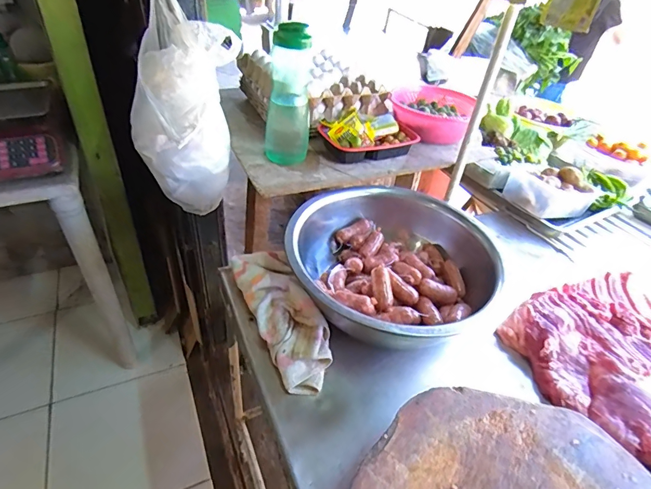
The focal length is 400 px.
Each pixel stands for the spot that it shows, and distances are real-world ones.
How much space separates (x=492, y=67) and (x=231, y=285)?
0.646 metres

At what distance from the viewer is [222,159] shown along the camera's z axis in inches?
31.59

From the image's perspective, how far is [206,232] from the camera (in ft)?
3.664

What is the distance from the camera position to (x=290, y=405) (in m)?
0.577

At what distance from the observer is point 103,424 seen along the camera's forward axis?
1.162 metres

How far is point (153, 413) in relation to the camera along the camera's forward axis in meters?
1.187

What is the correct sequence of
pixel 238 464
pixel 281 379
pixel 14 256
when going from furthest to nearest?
pixel 14 256 → pixel 238 464 → pixel 281 379

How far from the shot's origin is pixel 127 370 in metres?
1.267

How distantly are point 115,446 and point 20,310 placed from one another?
63.7 cm

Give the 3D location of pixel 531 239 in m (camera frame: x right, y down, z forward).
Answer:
(0.501, -0.013, 0.985)

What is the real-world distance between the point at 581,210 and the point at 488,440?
0.764 m

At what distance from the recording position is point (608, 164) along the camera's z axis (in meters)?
1.205

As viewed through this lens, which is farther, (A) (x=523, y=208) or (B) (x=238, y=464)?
(B) (x=238, y=464)

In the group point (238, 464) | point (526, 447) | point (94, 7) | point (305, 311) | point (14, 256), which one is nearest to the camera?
point (526, 447)

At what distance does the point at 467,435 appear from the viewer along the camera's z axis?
0.476 meters

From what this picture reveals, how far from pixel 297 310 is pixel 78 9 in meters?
0.785

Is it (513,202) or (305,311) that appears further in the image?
(513,202)

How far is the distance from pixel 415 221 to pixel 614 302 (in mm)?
390

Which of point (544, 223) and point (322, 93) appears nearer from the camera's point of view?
point (322, 93)

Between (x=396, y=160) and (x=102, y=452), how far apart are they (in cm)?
110.5

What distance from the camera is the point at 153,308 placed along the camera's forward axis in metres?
1.423

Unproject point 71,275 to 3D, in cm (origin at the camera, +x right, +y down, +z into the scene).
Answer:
(-95.6, 11.8, 152.1)

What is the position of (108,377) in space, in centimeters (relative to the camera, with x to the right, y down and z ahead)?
(-67.0, 41.1, 124.6)
